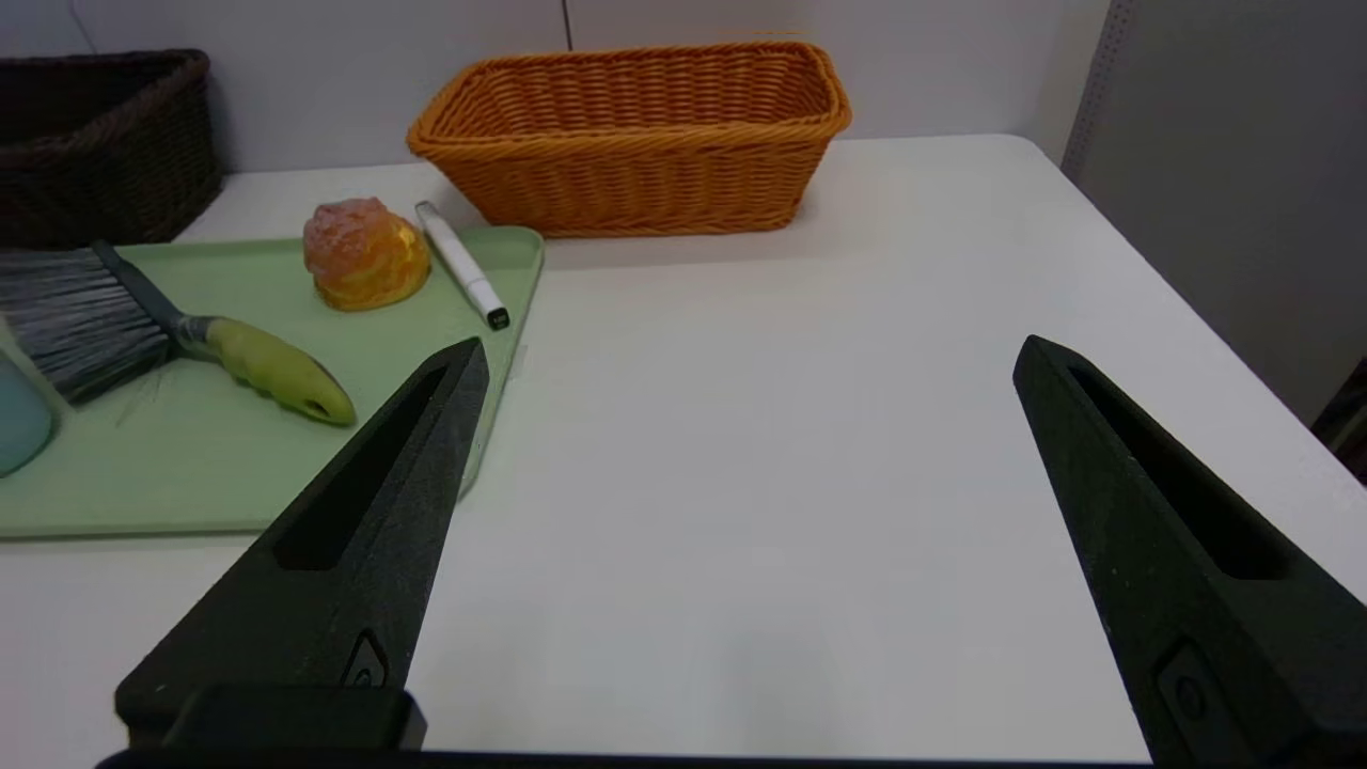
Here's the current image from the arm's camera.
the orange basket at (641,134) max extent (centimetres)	26.6
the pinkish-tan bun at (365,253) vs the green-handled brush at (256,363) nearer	green-handled brush
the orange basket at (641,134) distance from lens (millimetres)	427
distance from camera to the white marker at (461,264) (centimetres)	44.7
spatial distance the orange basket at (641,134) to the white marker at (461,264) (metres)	0.141
